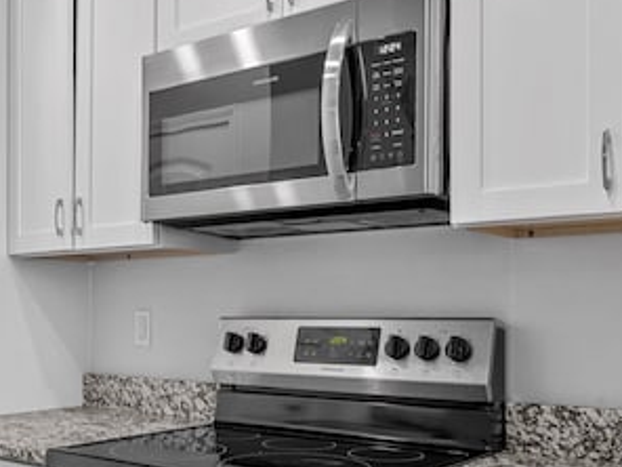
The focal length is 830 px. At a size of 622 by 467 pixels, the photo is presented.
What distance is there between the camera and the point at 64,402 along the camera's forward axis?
251 centimetres

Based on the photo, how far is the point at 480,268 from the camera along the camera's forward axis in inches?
77.3

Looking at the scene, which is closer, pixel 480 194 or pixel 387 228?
pixel 480 194

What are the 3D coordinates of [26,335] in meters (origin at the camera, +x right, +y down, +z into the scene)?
(-0.86, 0.31, 2.41)

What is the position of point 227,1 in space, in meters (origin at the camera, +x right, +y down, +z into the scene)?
(-0.20, -0.54, 2.01)

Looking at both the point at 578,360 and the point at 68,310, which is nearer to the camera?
the point at 578,360

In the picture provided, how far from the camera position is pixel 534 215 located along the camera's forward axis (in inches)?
62.0

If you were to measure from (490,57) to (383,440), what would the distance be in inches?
34.1

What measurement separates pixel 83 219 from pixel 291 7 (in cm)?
80

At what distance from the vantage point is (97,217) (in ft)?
7.23

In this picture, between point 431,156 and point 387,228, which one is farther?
point 387,228

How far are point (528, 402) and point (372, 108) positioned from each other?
2.38ft

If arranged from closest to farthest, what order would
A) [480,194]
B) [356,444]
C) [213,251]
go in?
1. [480,194]
2. [356,444]
3. [213,251]

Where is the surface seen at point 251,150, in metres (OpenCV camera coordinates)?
(-0.14, -0.19, 1.90)

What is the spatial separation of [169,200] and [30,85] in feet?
2.24

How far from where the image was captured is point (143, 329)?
98.6 inches

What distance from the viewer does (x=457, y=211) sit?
165 centimetres

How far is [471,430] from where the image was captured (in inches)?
72.1

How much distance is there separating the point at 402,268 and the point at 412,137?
18.9 inches

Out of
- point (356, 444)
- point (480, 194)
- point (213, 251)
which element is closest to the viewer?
point (480, 194)

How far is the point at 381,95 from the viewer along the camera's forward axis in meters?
1.72

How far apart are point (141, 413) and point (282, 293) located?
1.97ft

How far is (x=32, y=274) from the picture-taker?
2455 mm
